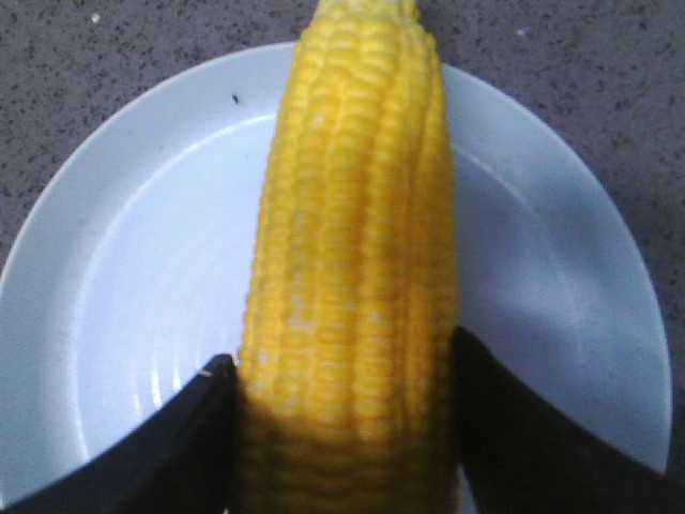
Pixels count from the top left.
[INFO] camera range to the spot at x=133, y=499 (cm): 6.5
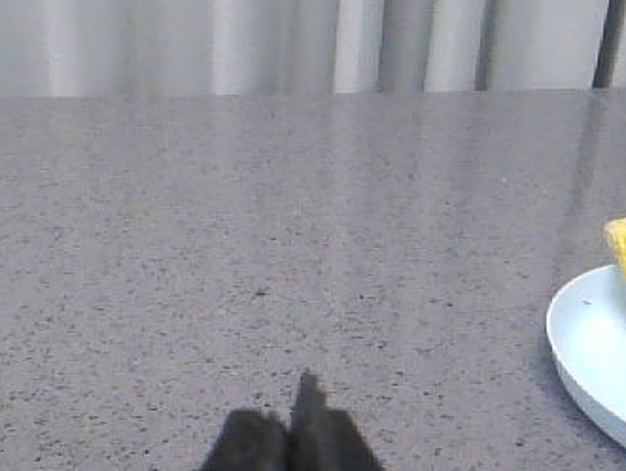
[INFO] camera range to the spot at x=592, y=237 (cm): 56.3
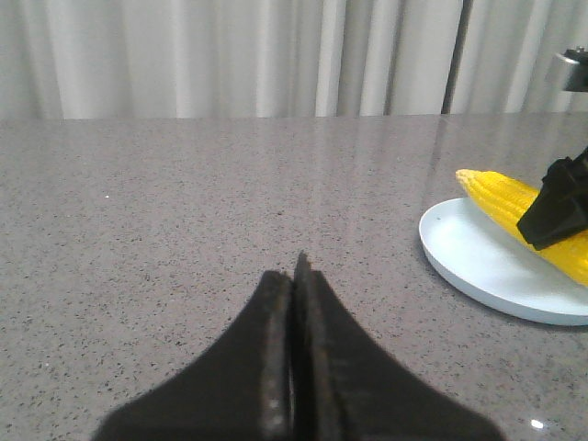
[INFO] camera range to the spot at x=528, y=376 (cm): 29.8
